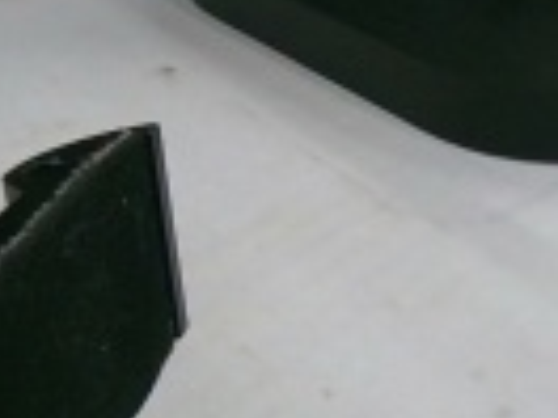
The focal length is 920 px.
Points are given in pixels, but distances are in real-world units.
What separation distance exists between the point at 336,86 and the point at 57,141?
10.3cm

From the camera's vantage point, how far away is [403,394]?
0.775 ft

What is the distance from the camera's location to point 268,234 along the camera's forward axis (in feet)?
0.975

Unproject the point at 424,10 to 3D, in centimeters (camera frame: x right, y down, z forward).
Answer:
(6.8, -9.3, 42.6)

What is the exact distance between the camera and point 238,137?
346mm

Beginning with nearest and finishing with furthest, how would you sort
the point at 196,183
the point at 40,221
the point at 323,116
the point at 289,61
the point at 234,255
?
the point at 40,221 → the point at 234,255 → the point at 196,183 → the point at 323,116 → the point at 289,61

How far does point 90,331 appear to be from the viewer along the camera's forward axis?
0.274ft

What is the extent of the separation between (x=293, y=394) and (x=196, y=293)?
0.051 m

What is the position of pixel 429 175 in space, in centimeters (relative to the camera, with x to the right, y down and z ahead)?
(5.1, -1.1, 31.5)

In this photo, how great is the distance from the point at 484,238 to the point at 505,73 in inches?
4.33

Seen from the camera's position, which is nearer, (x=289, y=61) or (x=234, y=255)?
(x=234, y=255)

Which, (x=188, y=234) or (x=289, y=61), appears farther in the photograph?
(x=289, y=61)

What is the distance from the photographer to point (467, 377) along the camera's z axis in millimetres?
237

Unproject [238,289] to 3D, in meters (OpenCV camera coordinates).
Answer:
(-0.010, 0.023, 0.278)

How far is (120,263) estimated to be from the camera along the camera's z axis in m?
0.088

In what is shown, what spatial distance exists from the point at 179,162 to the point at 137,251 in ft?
0.807

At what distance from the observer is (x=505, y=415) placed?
22.6 centimetres

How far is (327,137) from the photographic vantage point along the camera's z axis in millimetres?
340

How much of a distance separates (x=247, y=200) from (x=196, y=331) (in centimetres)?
6.1

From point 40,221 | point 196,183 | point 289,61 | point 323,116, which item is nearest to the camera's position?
point 40,221

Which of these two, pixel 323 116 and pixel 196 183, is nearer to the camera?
pixel 196 183

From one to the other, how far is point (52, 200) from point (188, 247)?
0.718 feet

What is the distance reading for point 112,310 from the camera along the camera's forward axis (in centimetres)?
8.7
